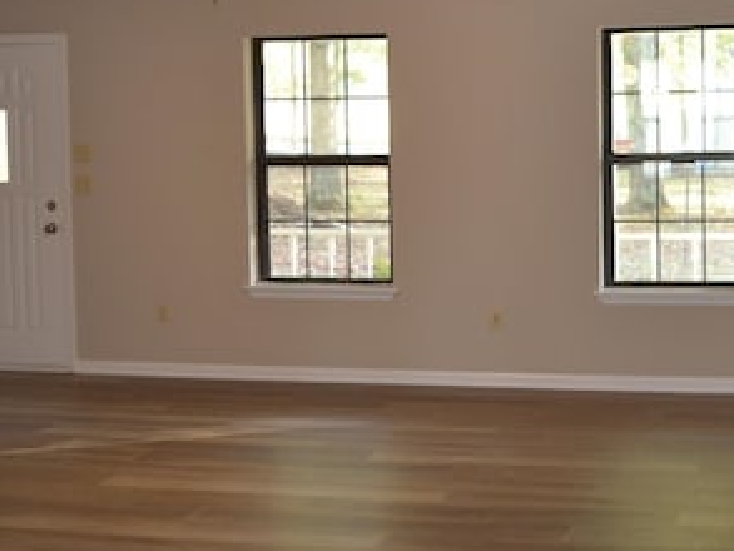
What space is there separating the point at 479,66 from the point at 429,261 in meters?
1.11

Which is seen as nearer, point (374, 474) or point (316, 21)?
point (374, 474)

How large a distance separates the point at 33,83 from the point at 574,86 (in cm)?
323

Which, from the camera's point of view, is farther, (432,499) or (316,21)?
(316,21)

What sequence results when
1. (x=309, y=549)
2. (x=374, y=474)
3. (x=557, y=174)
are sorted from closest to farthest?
(x=309, y=549)
(x=374, y=474)
(x=557, y=174)

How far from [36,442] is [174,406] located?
87 centimetres

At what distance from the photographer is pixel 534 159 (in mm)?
7637

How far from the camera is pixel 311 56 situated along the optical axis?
8.11 meters

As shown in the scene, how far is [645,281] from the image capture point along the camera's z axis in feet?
25.1

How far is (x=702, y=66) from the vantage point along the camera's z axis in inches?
292

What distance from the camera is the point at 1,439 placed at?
7.06 meters

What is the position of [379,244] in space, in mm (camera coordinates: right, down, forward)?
(72, -177, 8123)

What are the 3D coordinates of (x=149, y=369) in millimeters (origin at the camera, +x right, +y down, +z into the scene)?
(-1257, 541, 8557)

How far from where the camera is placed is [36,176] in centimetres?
868

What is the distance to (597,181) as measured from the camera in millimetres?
7551

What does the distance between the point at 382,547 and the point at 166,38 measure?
4.07 m

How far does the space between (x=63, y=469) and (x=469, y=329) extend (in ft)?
7.96

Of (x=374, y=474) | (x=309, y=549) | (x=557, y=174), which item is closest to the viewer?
(x=309, y=549)

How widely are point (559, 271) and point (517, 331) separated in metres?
0.41

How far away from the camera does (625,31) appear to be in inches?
295

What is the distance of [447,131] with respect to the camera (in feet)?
25.5

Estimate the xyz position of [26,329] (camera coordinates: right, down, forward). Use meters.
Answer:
(-2.01, 0.31, 8.79)
